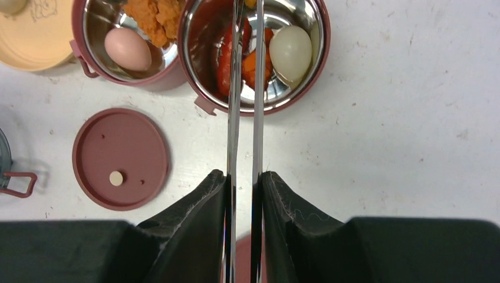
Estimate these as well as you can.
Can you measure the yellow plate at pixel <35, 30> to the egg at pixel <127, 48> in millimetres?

179

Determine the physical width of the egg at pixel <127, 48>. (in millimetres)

62

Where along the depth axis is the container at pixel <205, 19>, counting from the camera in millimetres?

268

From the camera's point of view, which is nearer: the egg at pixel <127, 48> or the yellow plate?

egg

